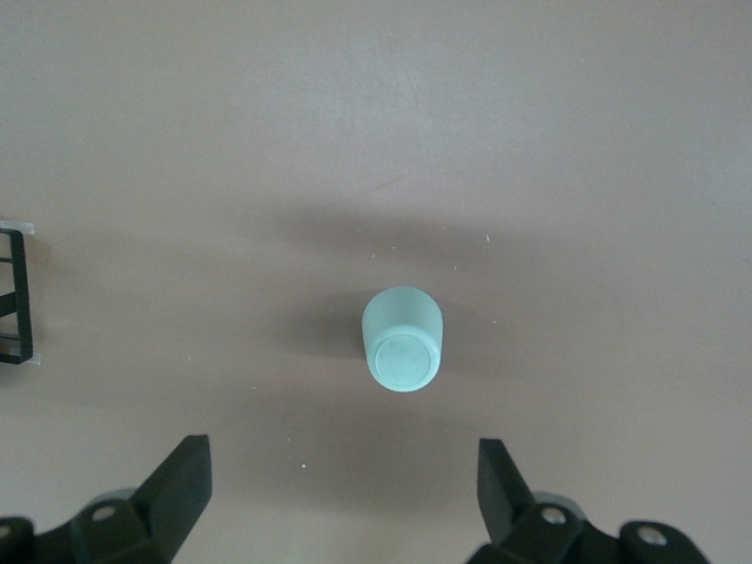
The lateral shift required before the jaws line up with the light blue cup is 3.2 centimeters to the right.
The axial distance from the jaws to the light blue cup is 19.5 centimeters.
